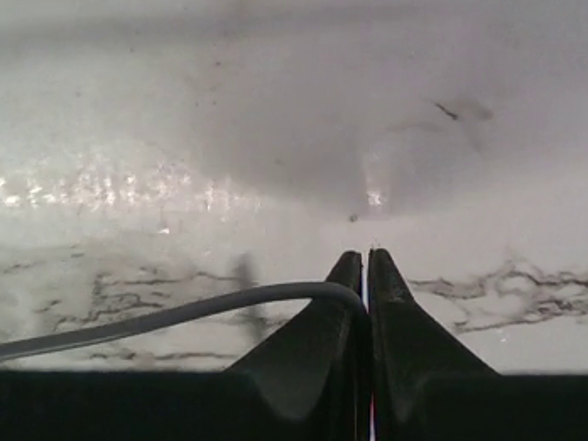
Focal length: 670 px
Compute the depth of point (x=374, y=223) in camera coordinates. No need to be exact. Tell me briefly.
Answer:
The camera is 16 centimetres from point (x=374, y=223).
Give me the range from the camera to point (x=235, y=129). No need to be exact. Tell me briefly.
Answer:
14 centimetres or so.
Where along the depth axis is point (x=499, y=257), counting from the camera? No need to be exact. Tell me briefly.
Answer:
Somewhere near 17 centimetres.
Estimate depth: point (x=102, y=347). No need to be exact. Tell me briefly.
Answer:
Somewhere near 18 centimetres.
Point (x=29, y=195): less than 40 centimetres from camera? Answer yes or no.
Answer:
Yes
